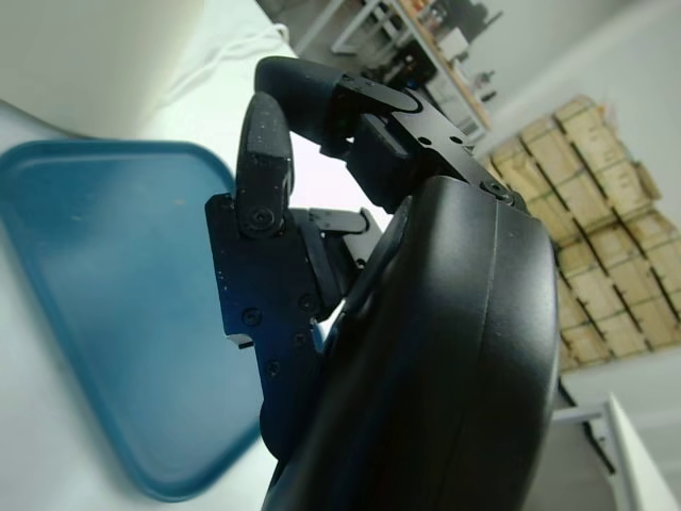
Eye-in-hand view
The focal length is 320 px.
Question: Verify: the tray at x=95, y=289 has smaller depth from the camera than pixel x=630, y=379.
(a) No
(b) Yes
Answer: (b)

